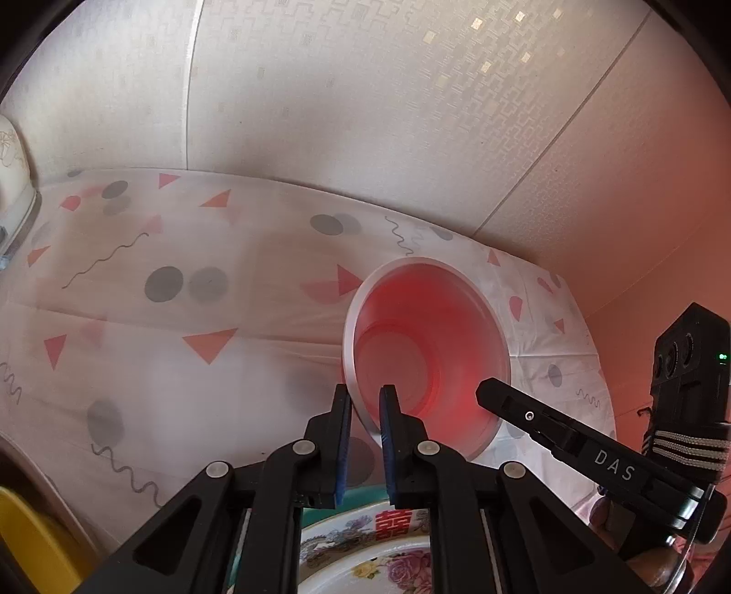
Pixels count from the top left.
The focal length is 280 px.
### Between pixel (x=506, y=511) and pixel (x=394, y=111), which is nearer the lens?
pixel (x=506, y=511)

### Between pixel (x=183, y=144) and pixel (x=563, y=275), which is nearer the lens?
pixel (x=183, y=144)

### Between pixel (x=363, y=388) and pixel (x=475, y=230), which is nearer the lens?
pixel (x=363, y=388)

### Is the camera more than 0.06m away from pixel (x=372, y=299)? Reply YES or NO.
YES

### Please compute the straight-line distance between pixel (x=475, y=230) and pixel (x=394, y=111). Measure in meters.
0.219m

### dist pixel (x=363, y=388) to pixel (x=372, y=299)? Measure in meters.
0.058m

